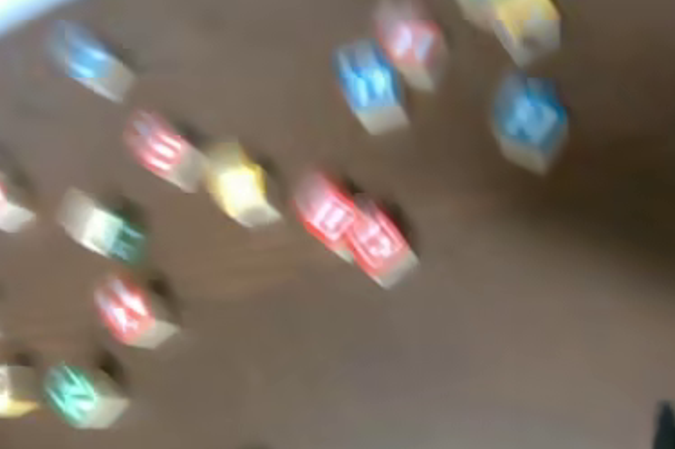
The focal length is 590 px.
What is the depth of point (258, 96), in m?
0.45
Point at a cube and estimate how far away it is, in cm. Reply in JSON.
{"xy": [367, 78], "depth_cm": 38.9}
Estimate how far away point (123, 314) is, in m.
0.40
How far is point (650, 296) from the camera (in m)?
0.33
